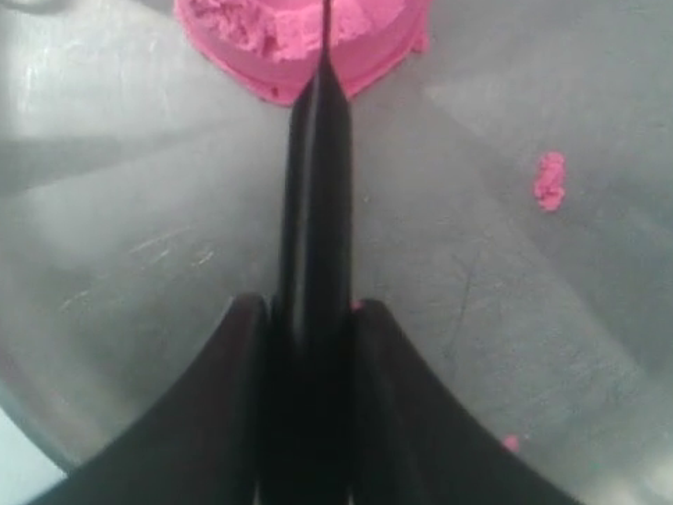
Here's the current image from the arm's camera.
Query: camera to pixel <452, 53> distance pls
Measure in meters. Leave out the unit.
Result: 0.179
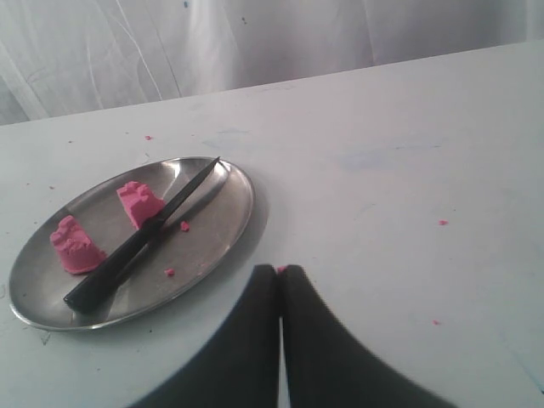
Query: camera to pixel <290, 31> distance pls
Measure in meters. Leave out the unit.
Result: 0.772
